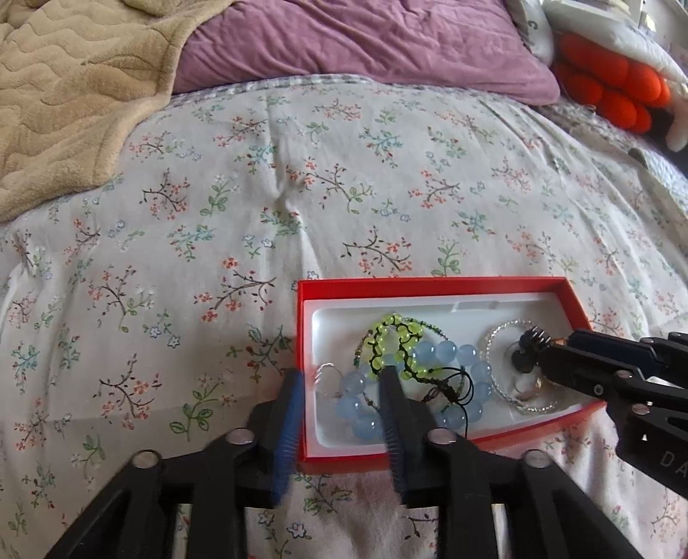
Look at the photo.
Q: For this image, is the camera closer to point (441, 475) or not, when compared with point (429, 347)?
(a) No (b) Yes
A: b
Q: For this image, is the camera closer to point (284, 184) or not, when compared with point (322, 305)?
(a) Yes (b) No
A: b
Q: For this image, is the camera closer to point (262, 287) or not, when compared with point (595, 172)?
(a) No (b) Yes
A: b
Q: Does point (160, 280) fall at a range of less than 100 millimeters from the camera?
(a) No (b) Yes
A: a
Q: How far do you reckon point (441, 475) is from point (595, 172)?
(a) 845 millimeters (b) 489 millimeters (c) 283 millimeters (d) 1461 millimeters
A: b
Q: Estimate, in the real 3D scene, the distance from point (262, 287) to point (429, 347).
(a) 126 millimeters (b) 234 millimeters
A: a
